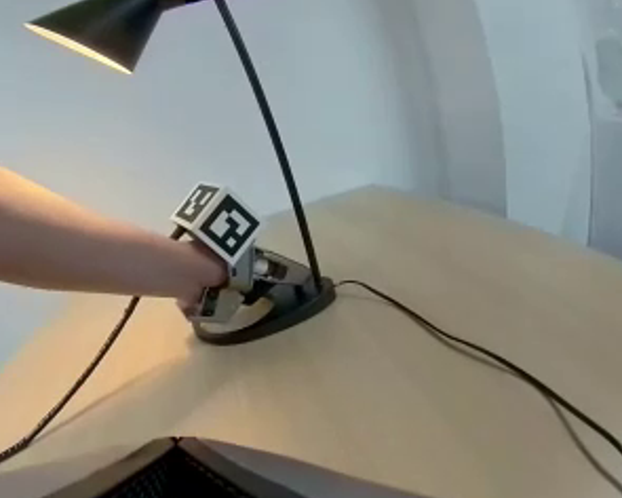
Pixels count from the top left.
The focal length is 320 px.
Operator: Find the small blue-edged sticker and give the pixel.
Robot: No small blue-edged sticker in this image.
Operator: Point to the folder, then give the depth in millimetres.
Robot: Not in frame.
Operator: Guess how far the shade is from the lens. Report lengths in millimetres. Digits only.
Robot: 279
